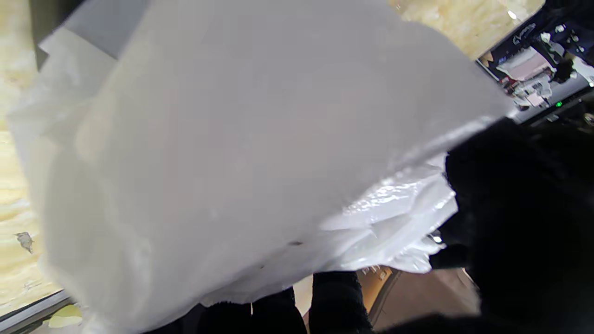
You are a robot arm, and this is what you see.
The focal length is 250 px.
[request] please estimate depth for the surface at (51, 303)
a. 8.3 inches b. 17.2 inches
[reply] b.
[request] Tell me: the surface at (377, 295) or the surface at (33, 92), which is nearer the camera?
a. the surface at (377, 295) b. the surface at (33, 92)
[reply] b.
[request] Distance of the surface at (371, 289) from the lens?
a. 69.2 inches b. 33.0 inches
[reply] b.
